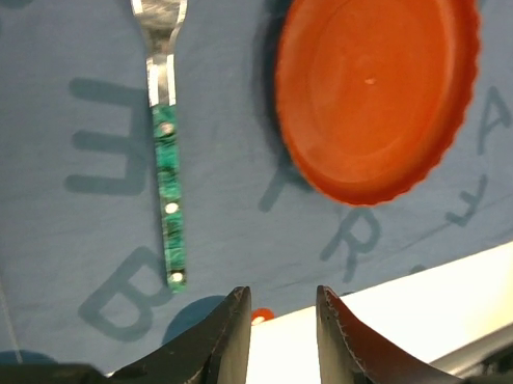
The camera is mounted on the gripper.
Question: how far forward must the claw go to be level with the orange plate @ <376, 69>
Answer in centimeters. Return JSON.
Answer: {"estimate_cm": 19.2}

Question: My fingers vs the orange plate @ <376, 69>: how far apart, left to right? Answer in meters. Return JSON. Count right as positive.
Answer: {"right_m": 0.064}

